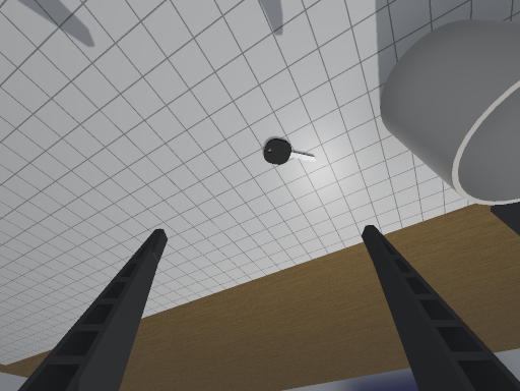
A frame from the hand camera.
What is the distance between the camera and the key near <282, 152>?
roughly 8.4 inches
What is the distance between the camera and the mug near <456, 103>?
roughly 4.8 inches
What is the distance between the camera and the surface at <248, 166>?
roughly 8.9 inches
